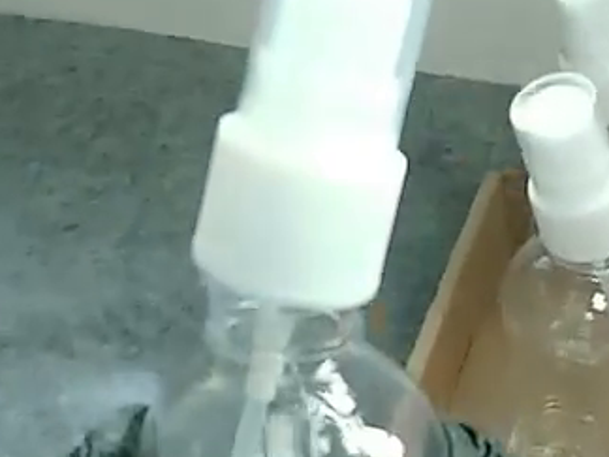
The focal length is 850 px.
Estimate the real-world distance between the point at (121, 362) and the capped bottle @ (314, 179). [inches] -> 10.2 inches
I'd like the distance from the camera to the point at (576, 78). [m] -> 0.180 meters
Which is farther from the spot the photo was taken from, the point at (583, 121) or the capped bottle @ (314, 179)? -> The point at (583, 121)
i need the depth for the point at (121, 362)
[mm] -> 337 millimeters
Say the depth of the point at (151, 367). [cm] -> 33.2 centimeters
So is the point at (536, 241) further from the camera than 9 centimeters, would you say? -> Yes
